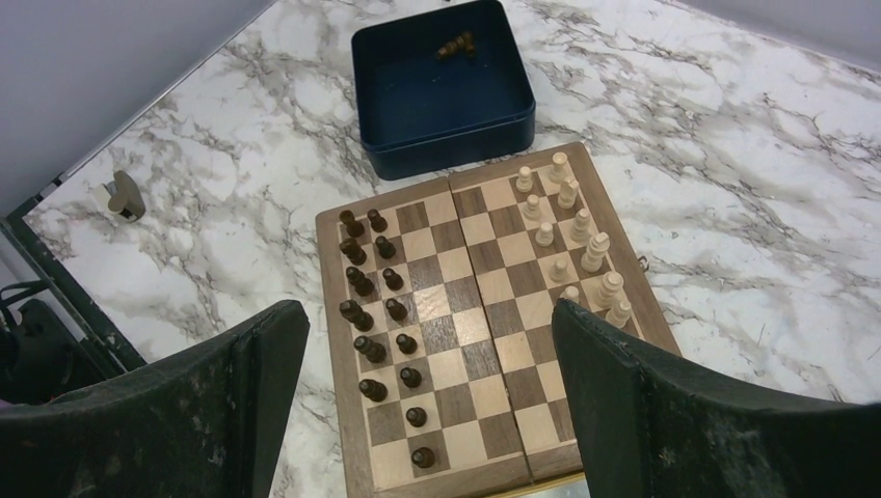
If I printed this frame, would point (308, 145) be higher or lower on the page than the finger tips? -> higher
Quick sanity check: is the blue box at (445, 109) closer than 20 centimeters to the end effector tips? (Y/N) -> N
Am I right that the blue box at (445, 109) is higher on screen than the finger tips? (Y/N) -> Y
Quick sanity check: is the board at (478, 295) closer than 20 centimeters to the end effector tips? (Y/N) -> N
